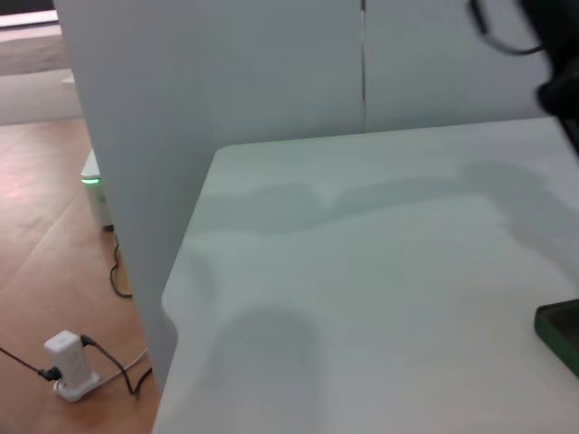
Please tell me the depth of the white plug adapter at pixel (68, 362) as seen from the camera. about 1343 millimeters
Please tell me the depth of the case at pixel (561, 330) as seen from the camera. about 363 millimeters
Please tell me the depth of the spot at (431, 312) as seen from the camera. about 413 millimeters
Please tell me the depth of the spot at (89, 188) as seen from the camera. about 2100 millimeters
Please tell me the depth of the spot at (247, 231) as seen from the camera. about 533 millimeters
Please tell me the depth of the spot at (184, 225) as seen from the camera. about 843 millimeters
